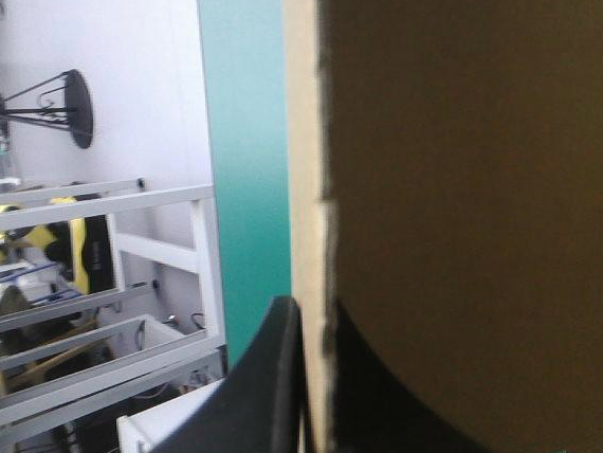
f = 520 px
real distance the surface at (x=385, y=392) to the surface at (x=267, y=413) = 2 cm
camera-to-surface at (x=390, y=409) distance = 7 cm
the surface at (x=276, y=337) camera distance = 10 cm
distance from camera to the surface at (x=288, y=376) = 8 cm
